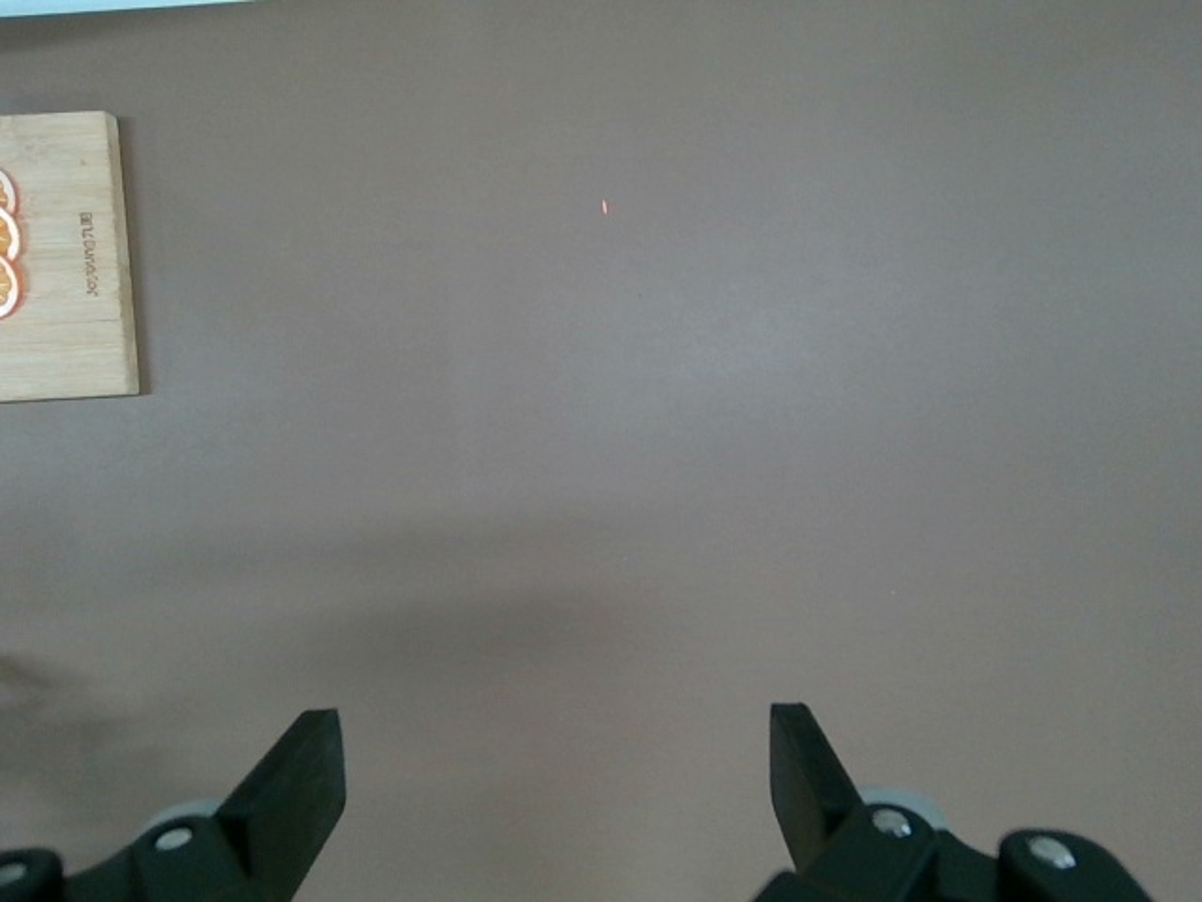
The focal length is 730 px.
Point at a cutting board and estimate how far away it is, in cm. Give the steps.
Position in the image: (68, 346)
Edge pixels: (57, 115), (69, 397)
Apparent span = √((69 - 57)² + (397 - 115)²) = 282 px
Real span ≈ 23.6 cm
Distance = focal length × real span / apparent span = 730 × 23.6 / 282 = 61.1 cm
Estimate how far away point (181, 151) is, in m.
0.619
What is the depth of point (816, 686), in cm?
63.5
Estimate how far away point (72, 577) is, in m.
0.648
